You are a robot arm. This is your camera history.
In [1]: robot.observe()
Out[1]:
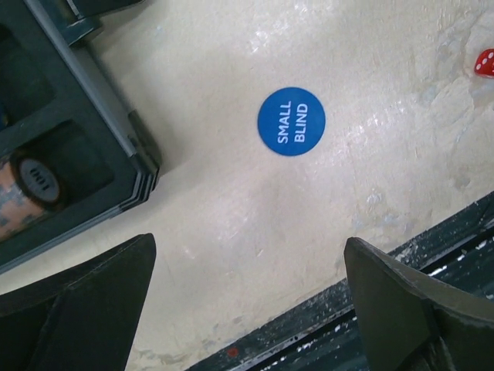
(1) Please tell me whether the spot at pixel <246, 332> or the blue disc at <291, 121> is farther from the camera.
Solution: spot at pixel <246, 332>
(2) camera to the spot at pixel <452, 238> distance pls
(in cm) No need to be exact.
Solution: 28
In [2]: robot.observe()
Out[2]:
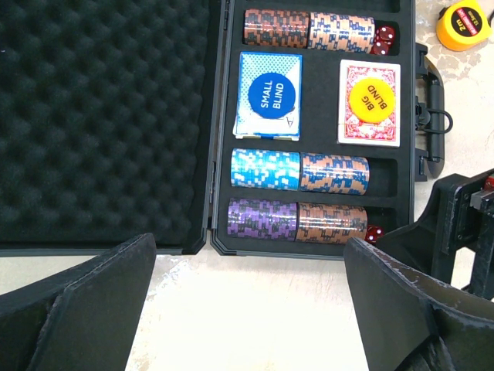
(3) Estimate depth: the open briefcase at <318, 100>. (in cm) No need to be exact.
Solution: 35
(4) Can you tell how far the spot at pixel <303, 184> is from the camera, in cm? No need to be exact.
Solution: 33
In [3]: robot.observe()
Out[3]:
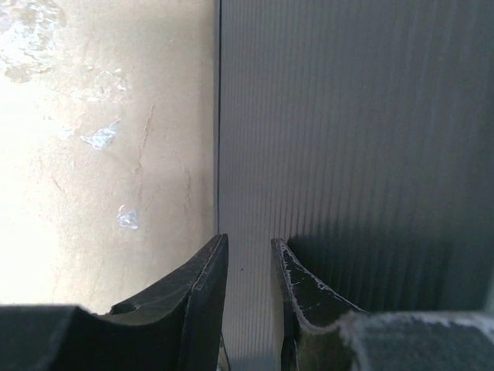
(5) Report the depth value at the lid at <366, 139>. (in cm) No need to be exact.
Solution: 10
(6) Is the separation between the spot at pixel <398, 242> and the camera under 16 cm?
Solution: Yes
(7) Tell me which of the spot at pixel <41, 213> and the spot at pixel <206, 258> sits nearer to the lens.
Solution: spot at pixel <206, 258>
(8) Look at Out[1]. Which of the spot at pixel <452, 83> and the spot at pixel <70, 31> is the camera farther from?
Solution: spot at pixel <452, 83>
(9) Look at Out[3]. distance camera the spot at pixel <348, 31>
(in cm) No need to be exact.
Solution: 11
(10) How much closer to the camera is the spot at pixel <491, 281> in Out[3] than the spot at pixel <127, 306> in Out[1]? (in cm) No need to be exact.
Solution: 5
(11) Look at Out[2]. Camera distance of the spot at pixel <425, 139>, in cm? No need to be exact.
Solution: 40
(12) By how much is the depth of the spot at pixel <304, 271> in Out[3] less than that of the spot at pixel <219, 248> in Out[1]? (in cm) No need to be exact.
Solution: 17
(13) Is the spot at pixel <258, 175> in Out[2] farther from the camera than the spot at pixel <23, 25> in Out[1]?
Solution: Yes
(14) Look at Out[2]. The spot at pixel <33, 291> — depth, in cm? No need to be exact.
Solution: 9
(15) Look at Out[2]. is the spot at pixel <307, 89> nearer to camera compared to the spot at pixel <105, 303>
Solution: No
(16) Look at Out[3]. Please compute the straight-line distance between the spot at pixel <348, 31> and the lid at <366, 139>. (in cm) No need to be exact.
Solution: 4
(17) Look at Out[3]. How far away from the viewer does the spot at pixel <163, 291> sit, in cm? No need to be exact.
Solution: 9
